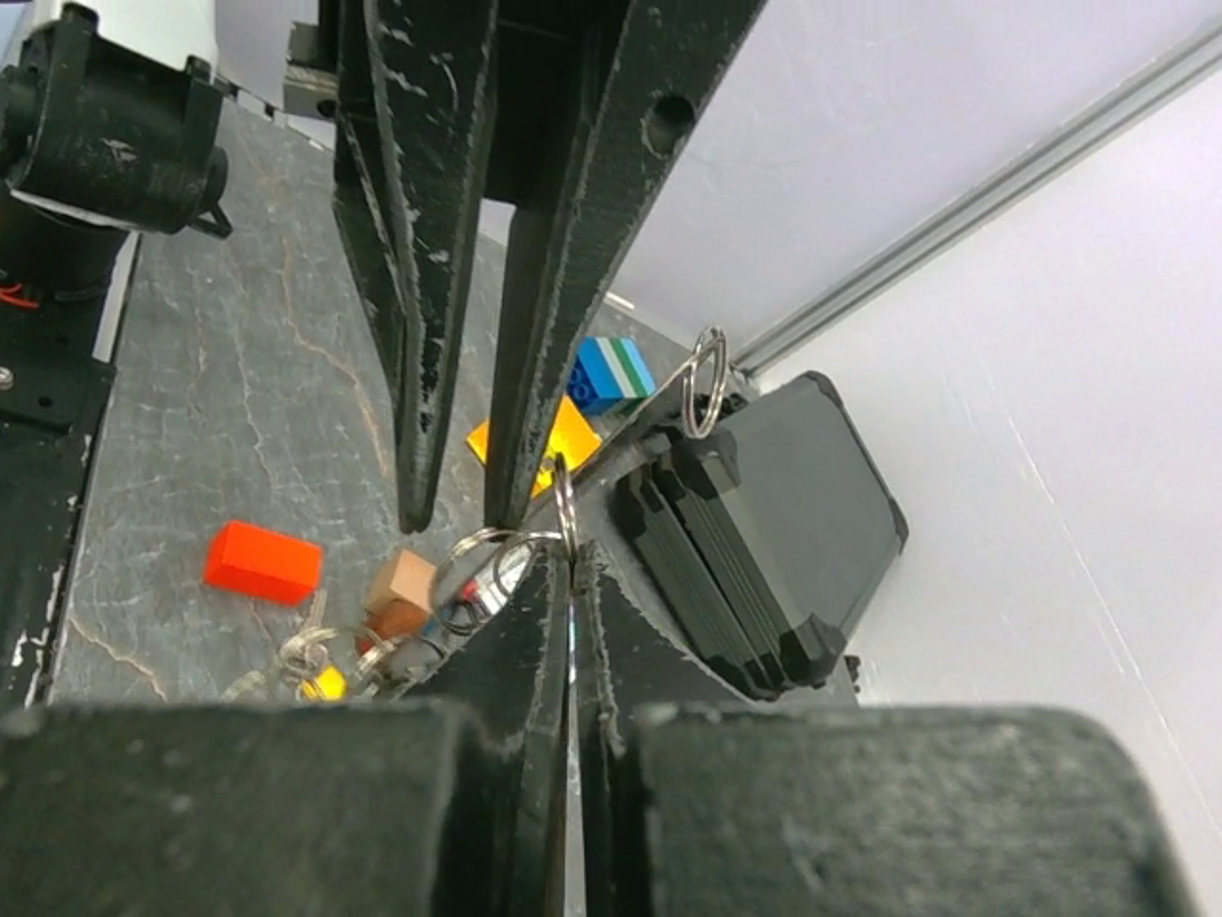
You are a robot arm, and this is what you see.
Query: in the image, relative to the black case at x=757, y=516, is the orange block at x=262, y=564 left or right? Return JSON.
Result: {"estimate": "left"}
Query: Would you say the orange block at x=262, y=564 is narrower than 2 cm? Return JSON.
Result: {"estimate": false}
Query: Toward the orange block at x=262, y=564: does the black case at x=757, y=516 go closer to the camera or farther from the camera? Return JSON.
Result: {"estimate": "closer"}
